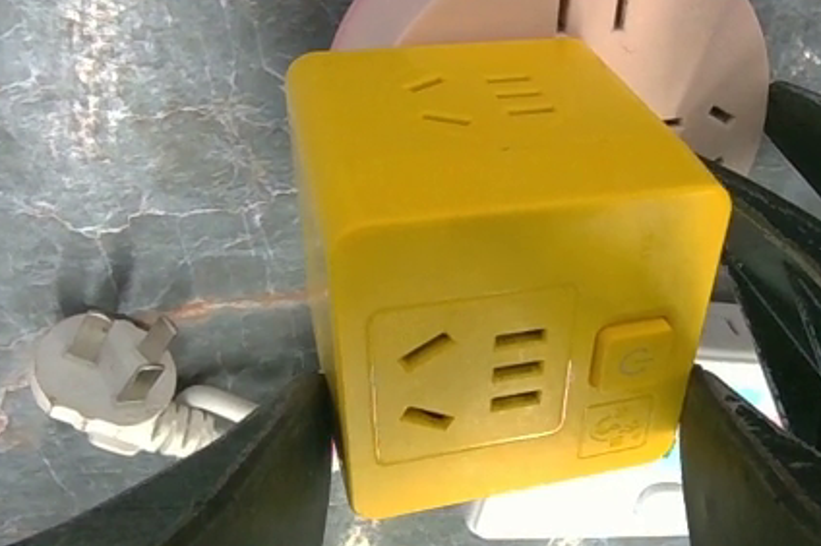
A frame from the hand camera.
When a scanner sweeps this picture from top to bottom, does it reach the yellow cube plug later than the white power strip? no
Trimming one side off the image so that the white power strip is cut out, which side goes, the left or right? right
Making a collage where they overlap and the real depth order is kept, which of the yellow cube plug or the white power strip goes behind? the white power strip
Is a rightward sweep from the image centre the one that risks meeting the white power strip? yes
